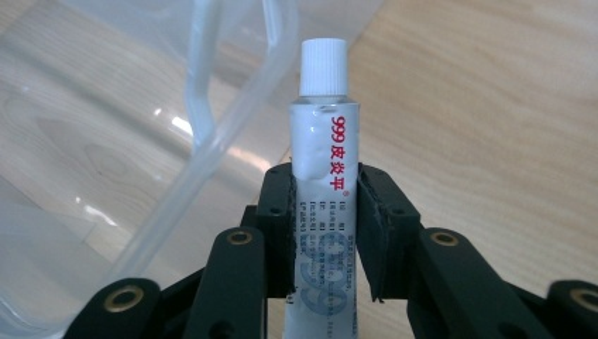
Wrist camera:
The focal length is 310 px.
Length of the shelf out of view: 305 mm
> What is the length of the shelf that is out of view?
The shelf is 305 mm long.
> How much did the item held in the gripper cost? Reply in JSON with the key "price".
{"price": "cannot tell from the photo"}
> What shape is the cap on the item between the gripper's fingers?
The cap is roughly cylindrical.
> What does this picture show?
A black gripper holds a white tube with red and dark printed characters, above a light wood-grain surface with a clear plastic container to the left.
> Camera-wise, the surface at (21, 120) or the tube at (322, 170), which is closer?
tube at (322, 170)
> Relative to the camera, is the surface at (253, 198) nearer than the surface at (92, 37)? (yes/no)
Yes.
